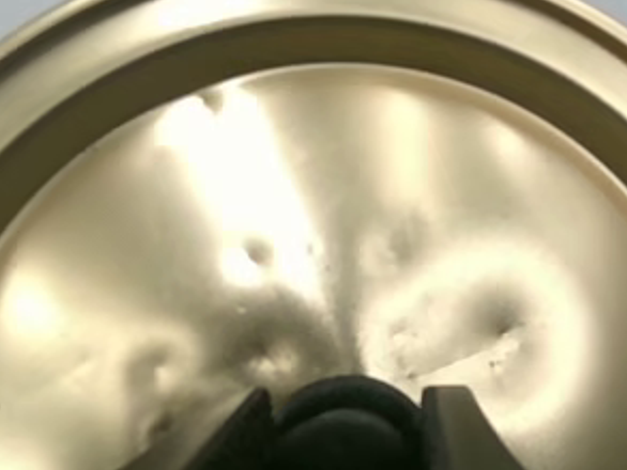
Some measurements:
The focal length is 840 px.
the lid @ <384, 212> depth value: 15.6 cm
more remote of the spot at <11, 1> and the spot at <360, 195>: the spot at <11, 1>
the spot at <452, 118> camera depth: 15.6 cm
the spot at <219, 163> range from camera: 15.9 cm
